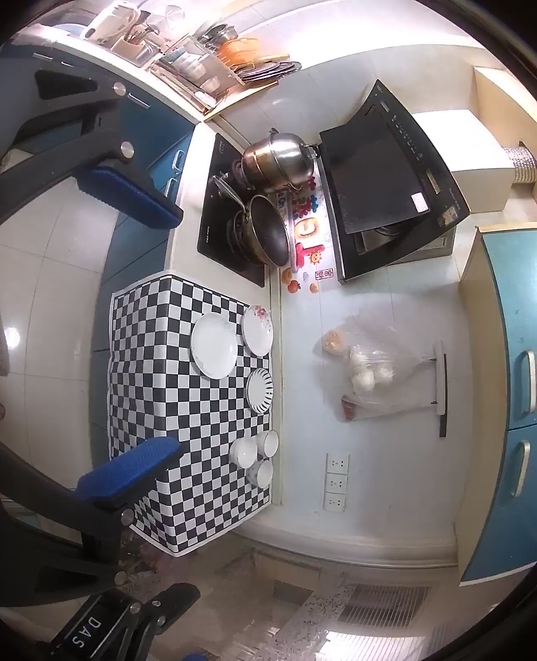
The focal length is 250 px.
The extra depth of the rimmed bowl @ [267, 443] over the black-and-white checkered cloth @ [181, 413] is 27.1 cm.
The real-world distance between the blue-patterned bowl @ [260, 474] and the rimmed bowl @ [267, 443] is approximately 13.5 cm.
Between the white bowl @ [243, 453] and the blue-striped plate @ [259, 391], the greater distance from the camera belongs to the blue-striped plate.
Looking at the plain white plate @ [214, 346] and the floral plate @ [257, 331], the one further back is the floral plate.
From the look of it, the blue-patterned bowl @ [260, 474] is 90.7 cm from the camera.
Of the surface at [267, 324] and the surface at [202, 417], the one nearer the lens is the surface at [202, 417].
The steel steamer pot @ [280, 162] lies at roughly 89.9 cm from the camera.
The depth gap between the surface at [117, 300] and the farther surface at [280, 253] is 20.3 cm.
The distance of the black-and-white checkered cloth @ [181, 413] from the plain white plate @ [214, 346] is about 25.5 cm.
